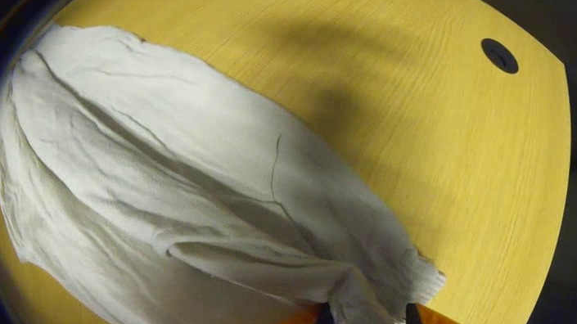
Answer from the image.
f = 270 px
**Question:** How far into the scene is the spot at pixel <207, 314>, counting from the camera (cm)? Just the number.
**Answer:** 12.5

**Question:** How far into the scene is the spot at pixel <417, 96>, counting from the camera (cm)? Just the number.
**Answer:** 17.4

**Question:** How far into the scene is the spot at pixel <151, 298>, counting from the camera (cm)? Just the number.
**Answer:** 12.6

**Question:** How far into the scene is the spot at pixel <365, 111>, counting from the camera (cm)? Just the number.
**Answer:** 16.9

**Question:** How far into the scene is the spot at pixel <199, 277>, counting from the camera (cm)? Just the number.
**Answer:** 13.1

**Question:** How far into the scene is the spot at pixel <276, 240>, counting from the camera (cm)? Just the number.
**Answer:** 13.6

